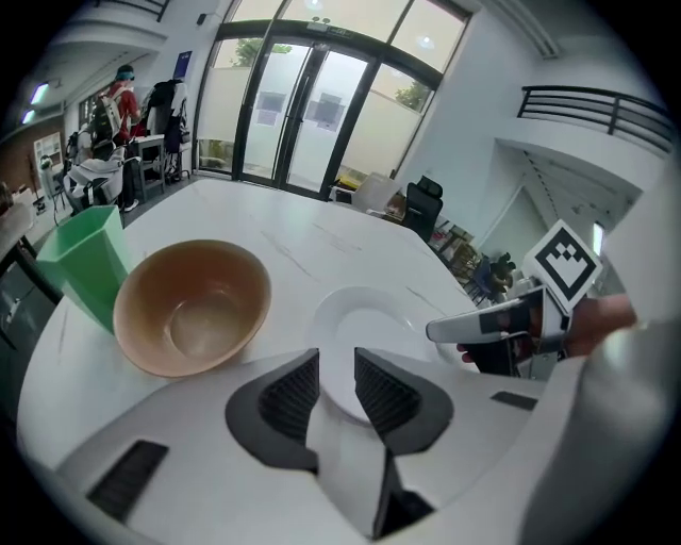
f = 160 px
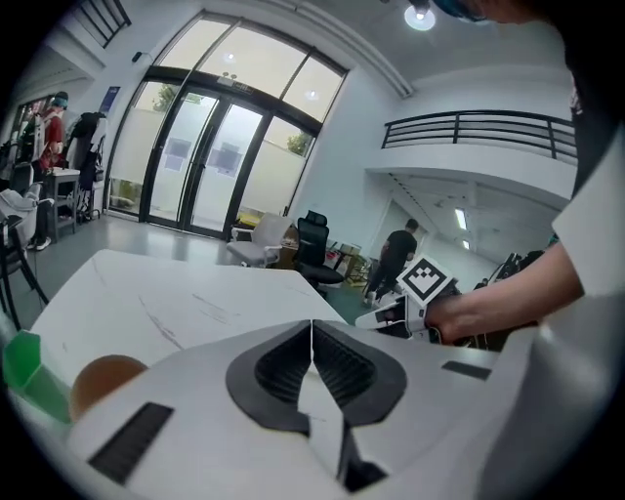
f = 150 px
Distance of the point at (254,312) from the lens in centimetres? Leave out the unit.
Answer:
31.6
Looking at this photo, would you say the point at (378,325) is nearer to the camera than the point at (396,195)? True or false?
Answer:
true
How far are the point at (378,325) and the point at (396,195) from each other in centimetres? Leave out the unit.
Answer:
426.1
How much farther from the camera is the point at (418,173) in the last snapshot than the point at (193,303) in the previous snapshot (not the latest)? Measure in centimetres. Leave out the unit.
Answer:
193.4
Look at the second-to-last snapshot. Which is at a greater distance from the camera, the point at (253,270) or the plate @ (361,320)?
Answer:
plate @ (361,320)
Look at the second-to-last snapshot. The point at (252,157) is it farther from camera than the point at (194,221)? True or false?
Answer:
true
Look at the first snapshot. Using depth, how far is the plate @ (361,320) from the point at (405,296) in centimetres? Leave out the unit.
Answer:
10.4
